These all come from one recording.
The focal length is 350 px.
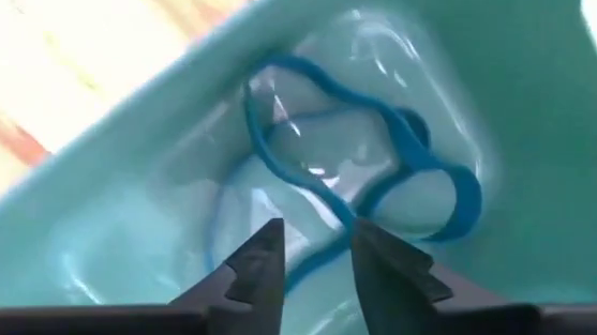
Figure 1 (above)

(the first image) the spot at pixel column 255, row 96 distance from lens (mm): 182
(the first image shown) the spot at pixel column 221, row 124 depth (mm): 183
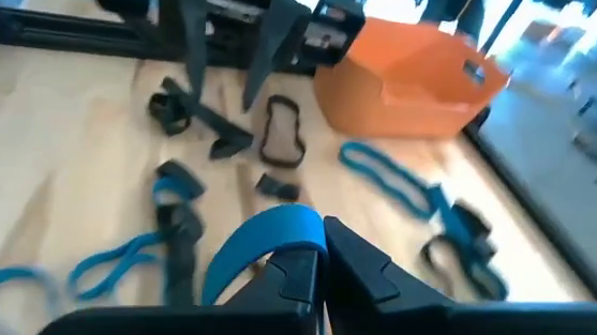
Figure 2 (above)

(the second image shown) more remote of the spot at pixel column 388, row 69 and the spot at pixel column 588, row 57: spot at pixel column 588, row 57
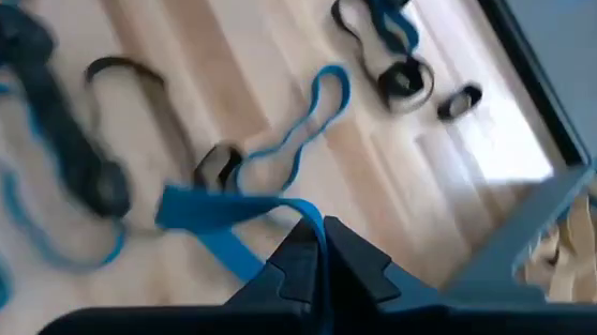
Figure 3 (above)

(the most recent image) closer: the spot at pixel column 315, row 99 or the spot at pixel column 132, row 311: spot at pixel column 132, row 311
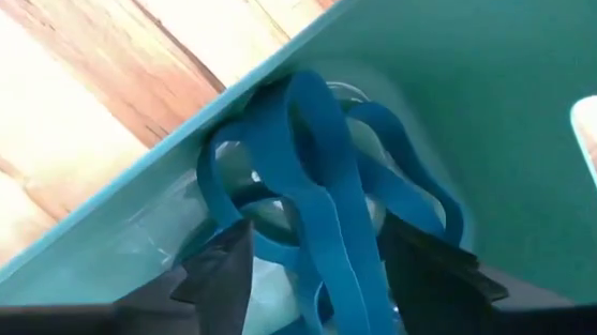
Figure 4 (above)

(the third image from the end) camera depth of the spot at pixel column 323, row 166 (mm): 466
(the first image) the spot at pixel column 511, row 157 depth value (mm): 193
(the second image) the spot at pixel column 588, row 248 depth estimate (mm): 1859
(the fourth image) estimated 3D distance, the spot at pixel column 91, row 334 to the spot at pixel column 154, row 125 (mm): 129
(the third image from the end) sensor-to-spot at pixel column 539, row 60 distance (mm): 3869
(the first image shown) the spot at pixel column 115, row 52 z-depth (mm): 170
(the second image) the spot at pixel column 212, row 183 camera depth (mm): 396
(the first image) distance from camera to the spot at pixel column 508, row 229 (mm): 194
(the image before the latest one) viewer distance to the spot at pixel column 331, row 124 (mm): 329
